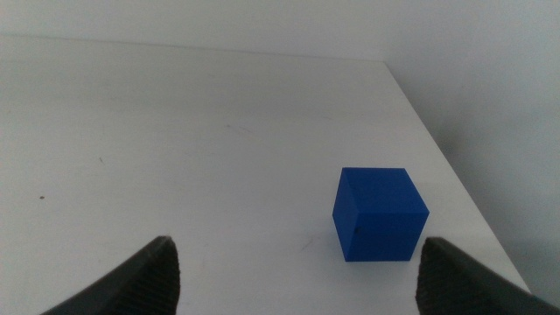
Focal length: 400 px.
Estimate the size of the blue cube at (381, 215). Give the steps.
True span: about 7.0 cm
Edge pixels: (381, 168), (381, 261)
Apparent span = 261 - 168 = 93 px
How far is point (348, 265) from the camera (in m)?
0.299
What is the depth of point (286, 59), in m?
0.613
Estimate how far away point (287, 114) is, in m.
0.475
